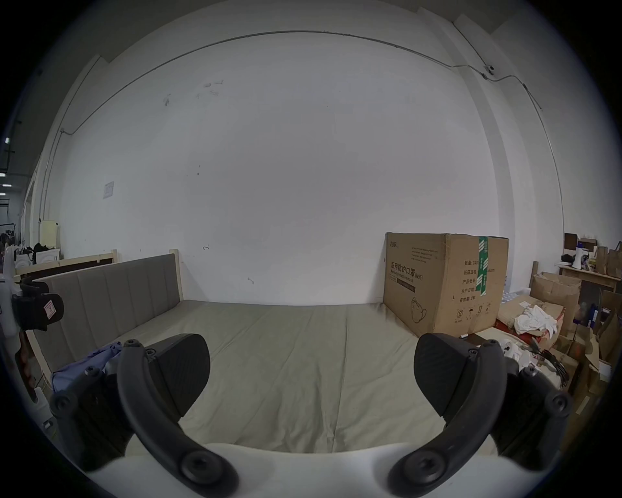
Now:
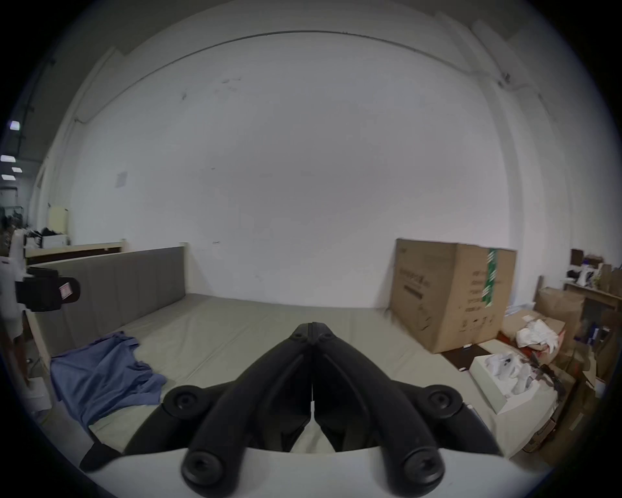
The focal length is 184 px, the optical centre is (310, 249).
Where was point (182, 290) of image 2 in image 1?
[176, 297]
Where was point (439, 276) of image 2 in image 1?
[431, 268]
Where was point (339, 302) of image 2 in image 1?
[333, 299]
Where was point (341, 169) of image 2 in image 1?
[326, 166]
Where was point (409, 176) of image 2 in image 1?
[395, 169]
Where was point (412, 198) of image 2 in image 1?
[400, 192]
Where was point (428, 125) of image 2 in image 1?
[413, 118]
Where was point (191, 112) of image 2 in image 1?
[175, 118]
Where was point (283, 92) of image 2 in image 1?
[266, 93]
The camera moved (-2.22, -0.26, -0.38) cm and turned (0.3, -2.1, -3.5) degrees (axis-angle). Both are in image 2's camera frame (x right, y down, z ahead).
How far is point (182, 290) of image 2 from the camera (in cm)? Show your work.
Match in image 1: (176, 297)
Lens distortion: too large to triangulate
Estimated depth: about 109.6 cm
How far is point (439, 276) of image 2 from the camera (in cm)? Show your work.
Match in image 1: (431, 268)
Lens distortion: too large to triangulate
Estimated depth: about 68.2 cm
